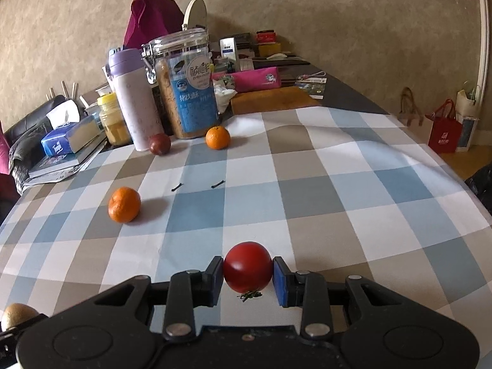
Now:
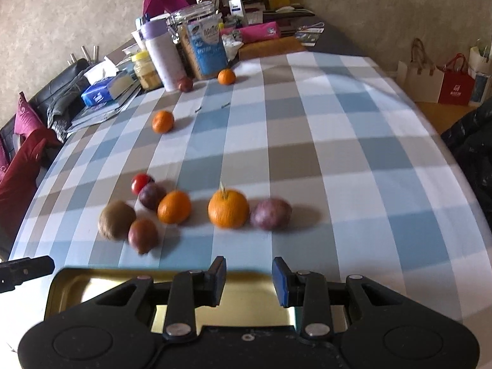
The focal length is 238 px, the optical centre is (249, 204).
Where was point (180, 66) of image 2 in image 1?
[155, 117]
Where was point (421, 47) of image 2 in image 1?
[410, 96]
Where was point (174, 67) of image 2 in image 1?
[148, 118]
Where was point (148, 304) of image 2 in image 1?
on the gripper
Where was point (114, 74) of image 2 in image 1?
[77, 120]
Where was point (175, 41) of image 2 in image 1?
[151, 80]
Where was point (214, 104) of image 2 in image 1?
[201, 181]
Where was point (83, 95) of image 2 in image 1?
[43, 141]
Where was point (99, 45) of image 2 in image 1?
[78, 82]
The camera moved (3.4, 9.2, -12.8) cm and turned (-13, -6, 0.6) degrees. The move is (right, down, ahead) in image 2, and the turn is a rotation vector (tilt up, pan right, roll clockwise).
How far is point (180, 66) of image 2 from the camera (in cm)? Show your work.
Same point in image 1: (155, 117)
Lens distortion: too large to triangulate
Depth ≈ 47.5 cm
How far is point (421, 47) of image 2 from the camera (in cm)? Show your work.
Same point in image 1: (410, 96)
Lens distortion: too large to triangulate
Depth ≈ 112.0 cm
